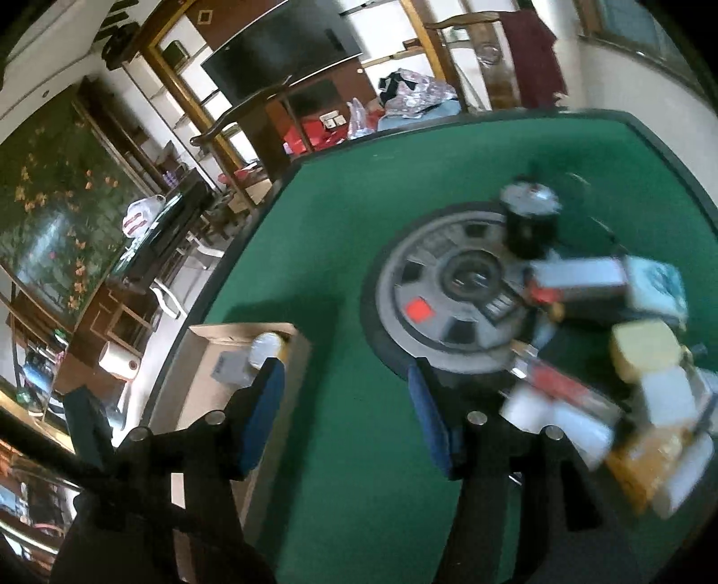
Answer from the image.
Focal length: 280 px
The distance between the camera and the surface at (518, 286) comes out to 20.8 centimetres.
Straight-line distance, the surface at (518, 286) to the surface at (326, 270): 21.8 centimetres.
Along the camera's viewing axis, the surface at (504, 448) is 5.9 centimetres out.
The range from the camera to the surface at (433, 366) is 20.7 centimetres.
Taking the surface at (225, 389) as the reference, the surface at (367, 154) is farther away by 20.8 centimetres.
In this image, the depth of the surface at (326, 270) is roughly 33.8 centimetres.
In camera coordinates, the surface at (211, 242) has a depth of 245.8 centimetres.
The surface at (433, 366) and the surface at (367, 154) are 44.7 centimetres apart.
